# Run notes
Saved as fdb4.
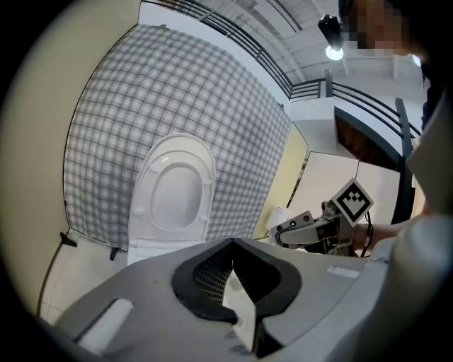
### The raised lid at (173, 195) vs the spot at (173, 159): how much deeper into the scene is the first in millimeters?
72 millimetres

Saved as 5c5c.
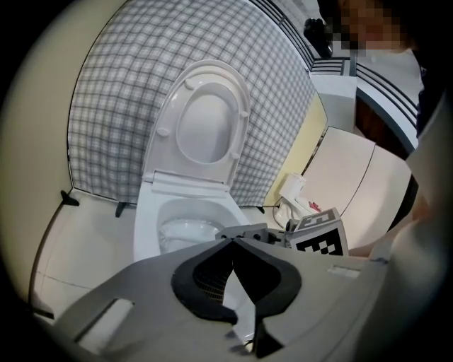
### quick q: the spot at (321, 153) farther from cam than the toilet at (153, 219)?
Yes

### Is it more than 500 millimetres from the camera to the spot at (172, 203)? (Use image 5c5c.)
No

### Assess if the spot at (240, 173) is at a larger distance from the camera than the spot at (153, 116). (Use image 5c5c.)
Yes

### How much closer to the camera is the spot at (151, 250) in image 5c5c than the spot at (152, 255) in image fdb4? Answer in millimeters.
187 millimetres

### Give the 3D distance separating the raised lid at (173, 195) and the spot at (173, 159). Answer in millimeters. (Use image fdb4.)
175 millimetres

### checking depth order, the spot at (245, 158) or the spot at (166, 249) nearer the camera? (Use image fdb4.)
The spot at (166, 249)

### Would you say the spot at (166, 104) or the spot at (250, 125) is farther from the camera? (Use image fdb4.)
The spot at (250, 125)

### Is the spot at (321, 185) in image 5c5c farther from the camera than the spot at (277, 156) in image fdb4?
Yes

